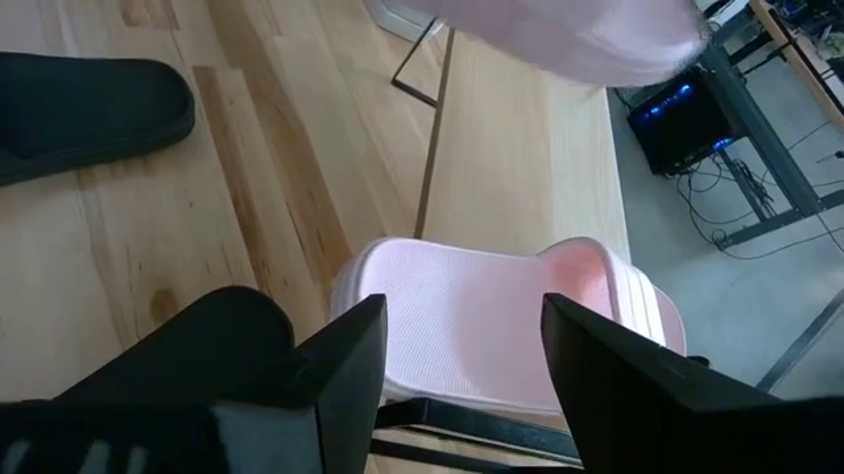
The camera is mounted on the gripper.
Input: To close the sideways distance to the black slide at (92, 111), should the arm shift right or left as seen by the wrist camera?
Output: left
Input: Would at least one of these be false in the camera view: 'the black slide at (92, 111) is right of the gripper', 'the gripper is left of the black slide at (92, 111)'?
Output: yes
